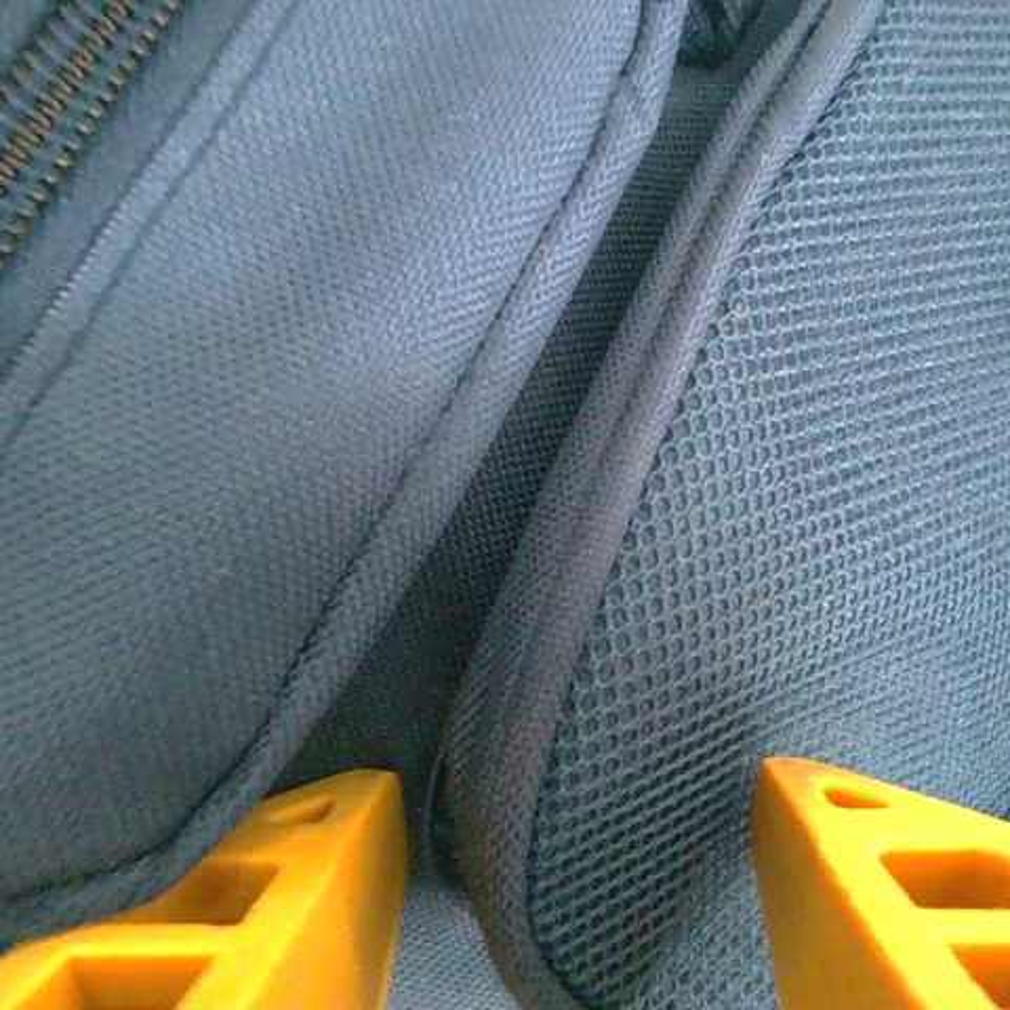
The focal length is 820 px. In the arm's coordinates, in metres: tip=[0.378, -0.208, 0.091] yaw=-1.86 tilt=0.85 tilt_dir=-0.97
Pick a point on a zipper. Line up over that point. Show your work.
Zipper: pixel (17, 192)
Spot straight below the gripper: (570, 798)
Offset right in the picture ~ -0.059 m
Offset up in the picture ~ 0.051 m
Picture right, in the arm's axes = (cos(yaw), sin(yaw)) = (cos(-1.86), sin(-1.86)) = (-0.285, -0.958)
Picture up, in the arm's axes = (-sin(yaw), cos(yaw)) = (0.958, -0.285)
Move = offset right * picture right + offset up * picture up = -0.059 * (-0.285, -0.958) + 0.051 * (0.958, -0.285) = (0.066, 0.042) m
New position = tip + move = (0.378, -0.208) + (0.066, 0.042) = (0.444, -0.166) m
Distance to move = sqrt(0.066**2 + 0.042**2) = 0.078 m
Already lined up (within 0.02 m)? 0.078 >= 0.02, so no
